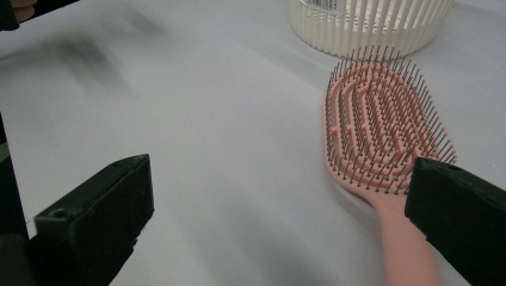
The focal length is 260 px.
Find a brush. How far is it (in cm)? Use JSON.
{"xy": [382, 125], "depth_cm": 17.8}
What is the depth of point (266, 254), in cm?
15.1
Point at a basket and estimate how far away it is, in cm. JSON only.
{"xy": [369, 23], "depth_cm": 20.9}
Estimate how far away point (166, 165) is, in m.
0.20
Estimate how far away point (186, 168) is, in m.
0.20
